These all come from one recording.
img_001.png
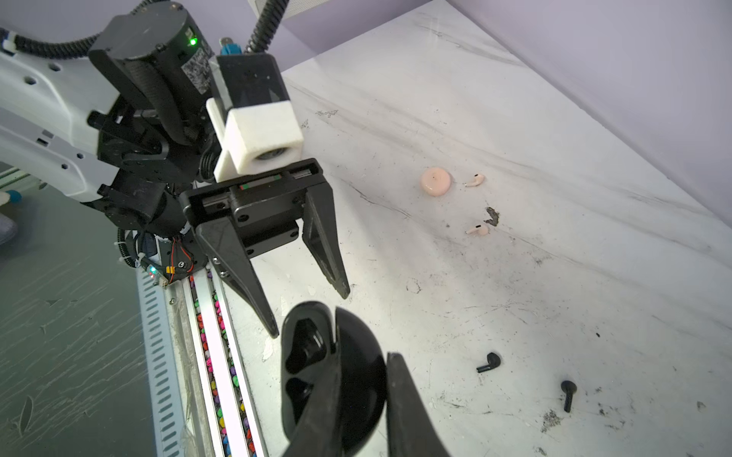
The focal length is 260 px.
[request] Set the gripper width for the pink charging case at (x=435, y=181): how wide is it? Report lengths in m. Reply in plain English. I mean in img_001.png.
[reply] The pink charging case at (x=435, y=181): about 0.048m.
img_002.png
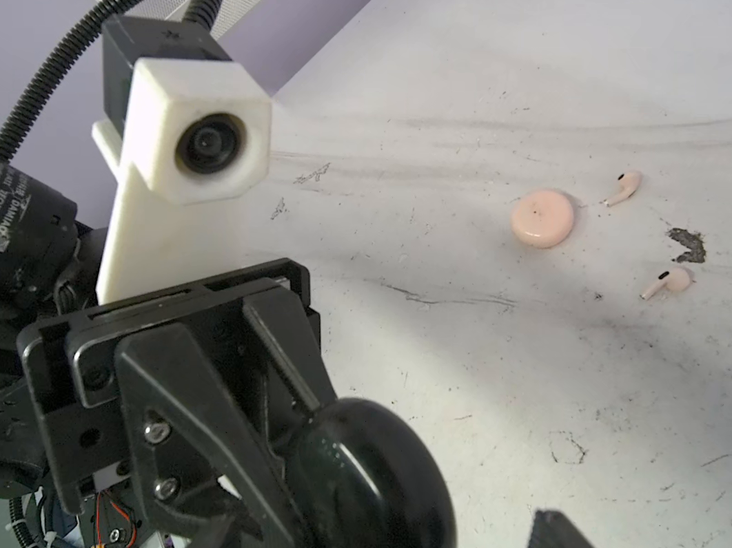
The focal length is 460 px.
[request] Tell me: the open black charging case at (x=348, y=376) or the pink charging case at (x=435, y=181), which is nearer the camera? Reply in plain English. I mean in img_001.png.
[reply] The open black charging case sits closer.
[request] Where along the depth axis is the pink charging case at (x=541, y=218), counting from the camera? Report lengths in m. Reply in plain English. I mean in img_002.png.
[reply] 0.378m or so.
